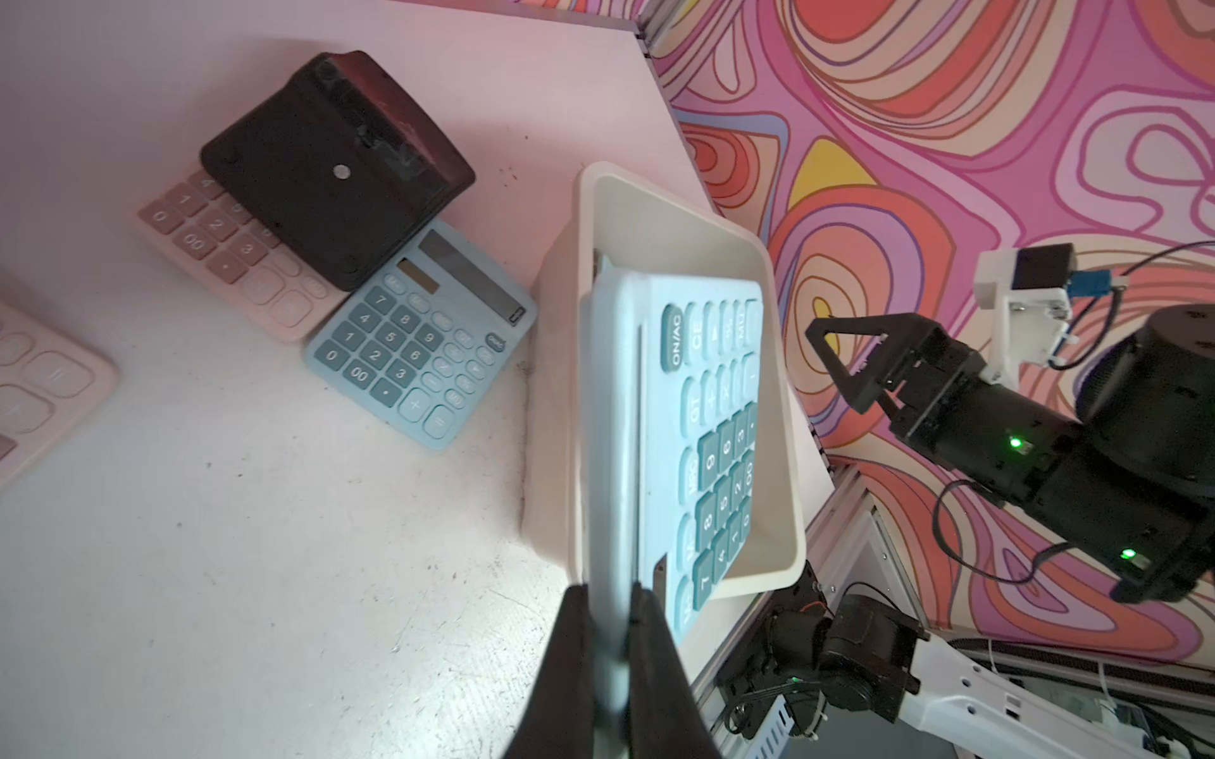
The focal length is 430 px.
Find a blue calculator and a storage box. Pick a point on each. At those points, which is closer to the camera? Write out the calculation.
Blue calculator: at (419, 338), depth ≈ 33.3 cm
Storage box: at (630, 222), depth ≈ 37.6 cm
Compare the depths: 33.3 < 37.6
Closer: blue calculator
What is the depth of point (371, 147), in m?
0.30
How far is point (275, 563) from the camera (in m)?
0.27
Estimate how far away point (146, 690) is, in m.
0.23
